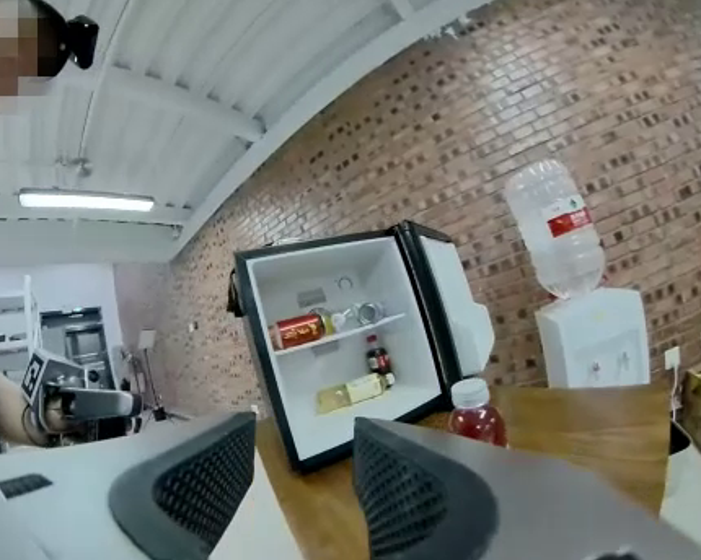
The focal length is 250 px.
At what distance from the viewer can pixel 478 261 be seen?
1224 millimetres

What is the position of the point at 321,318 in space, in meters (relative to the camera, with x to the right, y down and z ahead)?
(-0.067, 0.092, 0.580)

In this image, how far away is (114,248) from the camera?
2212mm

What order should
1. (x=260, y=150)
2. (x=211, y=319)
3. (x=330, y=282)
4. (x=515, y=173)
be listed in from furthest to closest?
(x=211, y=319)
(x=260, y=150)
(x=515, y=173)
(x=330, y=282)

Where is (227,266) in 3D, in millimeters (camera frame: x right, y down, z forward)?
(-1253, -157, 2313)

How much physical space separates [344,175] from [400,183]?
39.4cm

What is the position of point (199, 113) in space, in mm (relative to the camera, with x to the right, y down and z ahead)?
(-1103, -1335, 1486)

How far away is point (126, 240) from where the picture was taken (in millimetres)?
2349

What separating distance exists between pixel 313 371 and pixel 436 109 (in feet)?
4.974

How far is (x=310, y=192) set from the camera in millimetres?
1736

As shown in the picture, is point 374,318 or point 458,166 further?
point 458,166

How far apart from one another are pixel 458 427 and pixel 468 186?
4.189ft

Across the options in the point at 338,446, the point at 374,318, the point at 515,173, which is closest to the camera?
the point at 338,446

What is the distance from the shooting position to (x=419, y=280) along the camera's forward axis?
63.8cm

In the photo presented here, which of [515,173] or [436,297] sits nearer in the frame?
[436,297]

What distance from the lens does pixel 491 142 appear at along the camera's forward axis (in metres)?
1.157

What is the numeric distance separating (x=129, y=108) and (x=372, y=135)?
6.222ft

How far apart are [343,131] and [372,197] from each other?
55.9 centimetres

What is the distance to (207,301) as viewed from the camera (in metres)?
2.562

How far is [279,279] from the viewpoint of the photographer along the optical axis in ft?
2.145

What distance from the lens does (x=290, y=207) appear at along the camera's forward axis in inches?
72.42

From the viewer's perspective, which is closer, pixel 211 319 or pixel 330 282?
pixel 330 282

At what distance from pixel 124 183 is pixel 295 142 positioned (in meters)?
1.921
